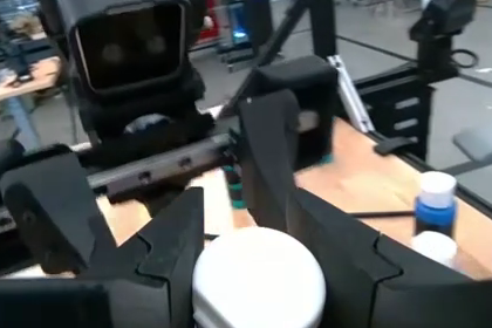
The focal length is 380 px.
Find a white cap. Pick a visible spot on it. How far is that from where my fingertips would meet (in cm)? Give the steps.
Where the fingertips would meet: at (248, 208), depth: about 11.0 cm
White cap: at (437, 180), depth: about 32.6 cm
Ahead = object depth - fingertip depth = 32.6 - 11.0 = 21.6 cm
Right of the fingertips: about 18.5 cm
Down from the fingertips: about 1.5 cm
Straight-line distance = sqrt(ahead^2 + right^2 + down^2) = sqrt(21.6^2 + 18.5^2 + 1.5^2) = 28.5 cm
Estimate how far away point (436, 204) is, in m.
0.326
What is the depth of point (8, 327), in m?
0.036
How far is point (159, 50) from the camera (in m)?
0.162
